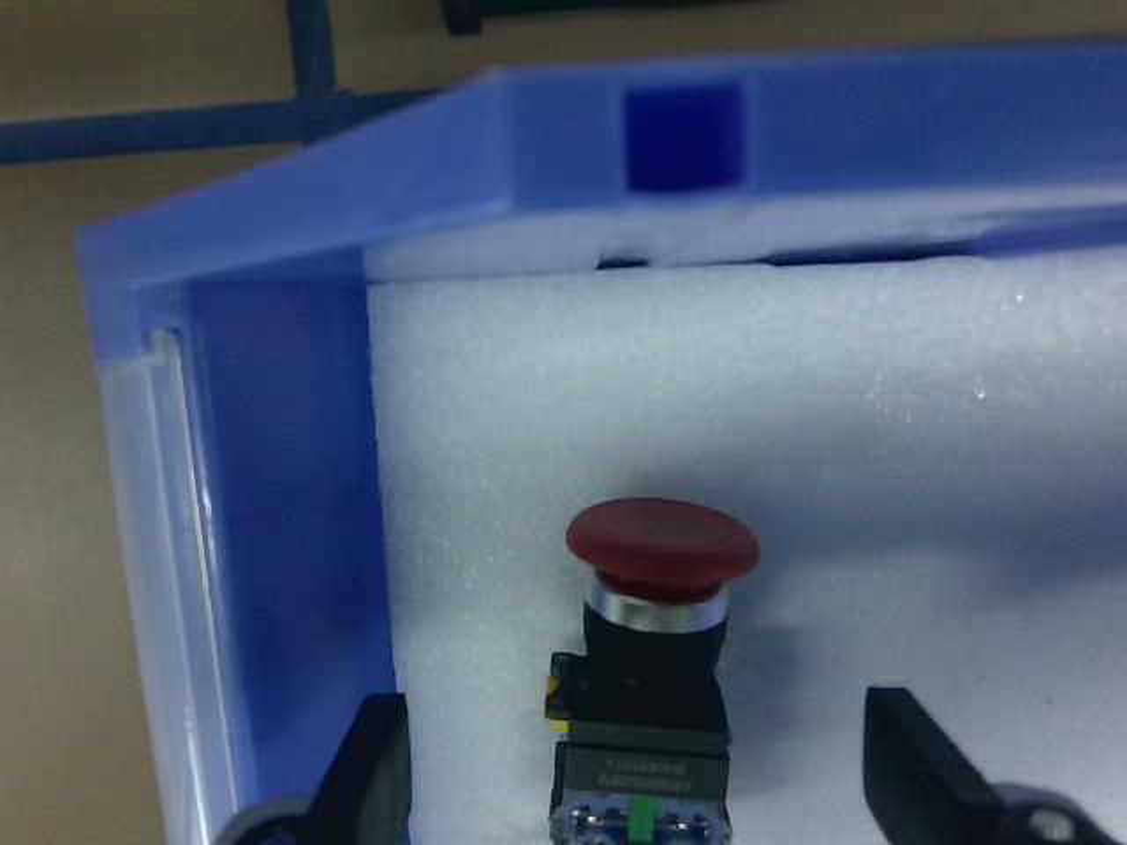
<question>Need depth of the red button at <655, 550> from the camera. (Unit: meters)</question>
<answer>I'd say 0.158 m.</answer>
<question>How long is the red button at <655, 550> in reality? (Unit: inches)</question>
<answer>My estimate is 1.5 in.</answer>
